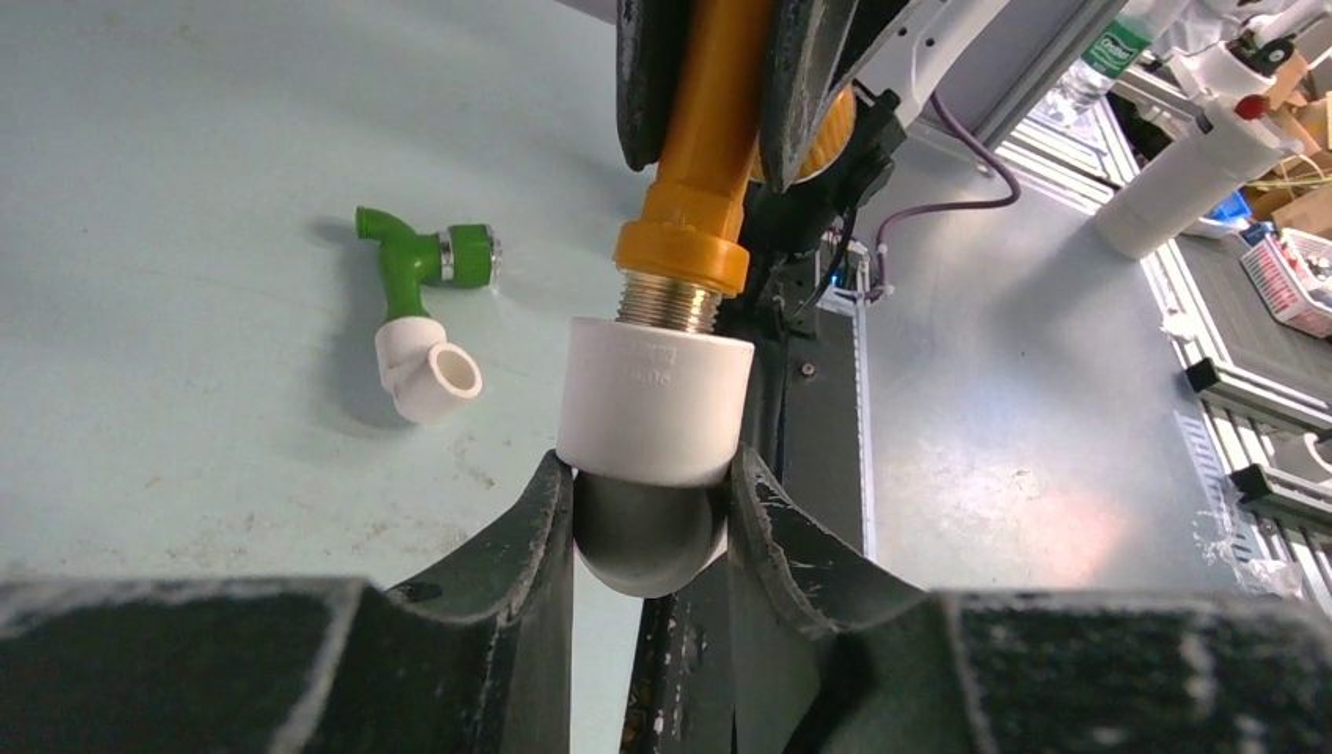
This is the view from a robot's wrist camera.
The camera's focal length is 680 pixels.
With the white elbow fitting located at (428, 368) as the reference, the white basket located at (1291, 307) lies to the right in the picture.
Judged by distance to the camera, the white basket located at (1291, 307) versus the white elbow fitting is farther.
